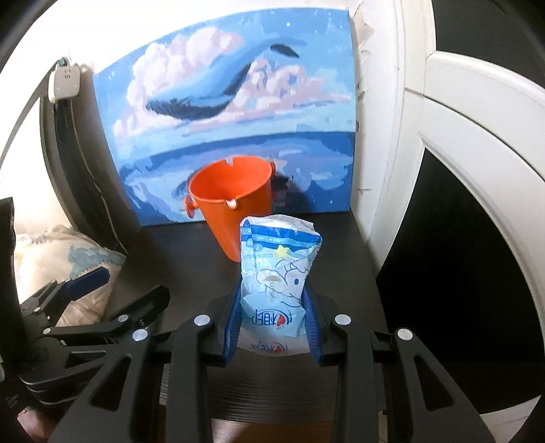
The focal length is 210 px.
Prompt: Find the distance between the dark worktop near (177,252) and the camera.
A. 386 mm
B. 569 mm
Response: A. 386 mm

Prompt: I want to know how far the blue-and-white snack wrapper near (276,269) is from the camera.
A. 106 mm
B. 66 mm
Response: A. 106 mm

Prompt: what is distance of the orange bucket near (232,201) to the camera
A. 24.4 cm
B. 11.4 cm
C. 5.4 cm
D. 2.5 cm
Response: A. 24.4 cm

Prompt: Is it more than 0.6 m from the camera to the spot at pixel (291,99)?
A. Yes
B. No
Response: B. No

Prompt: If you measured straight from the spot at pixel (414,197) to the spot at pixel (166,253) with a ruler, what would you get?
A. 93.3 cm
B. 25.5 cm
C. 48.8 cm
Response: C. 48.8 cm

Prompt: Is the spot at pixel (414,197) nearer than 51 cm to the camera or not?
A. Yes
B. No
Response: A. Yes

